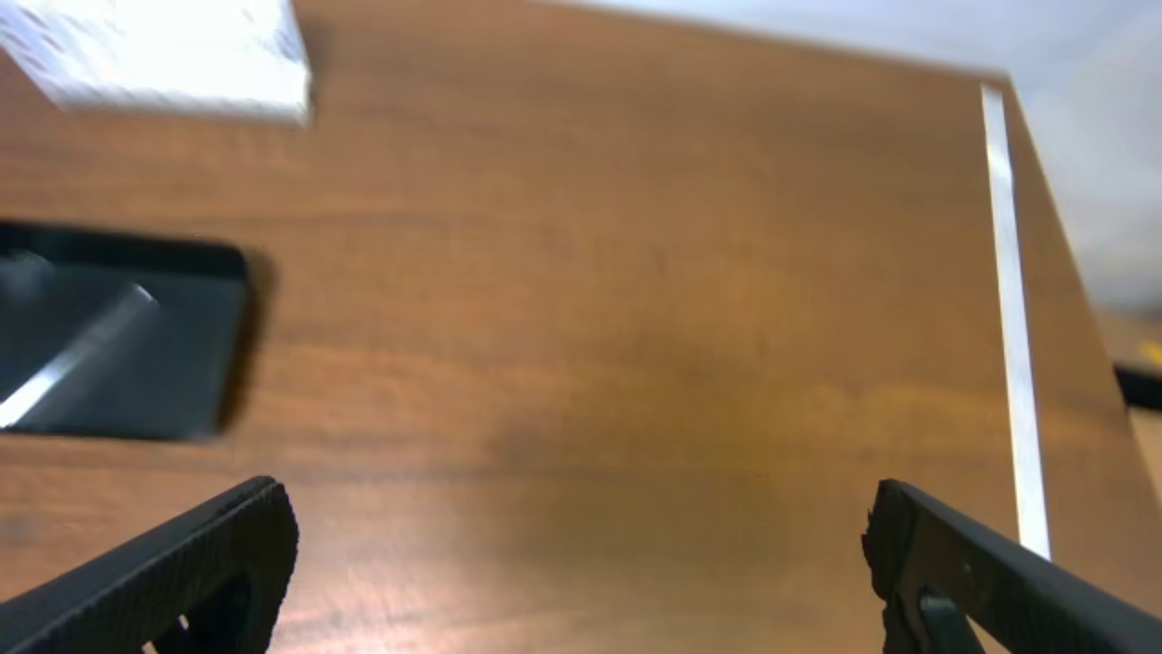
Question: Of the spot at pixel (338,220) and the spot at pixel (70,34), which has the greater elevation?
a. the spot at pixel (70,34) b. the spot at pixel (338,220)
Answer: a.

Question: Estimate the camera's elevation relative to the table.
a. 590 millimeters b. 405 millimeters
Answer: b.

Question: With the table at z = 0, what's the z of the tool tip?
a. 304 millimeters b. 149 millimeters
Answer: a.

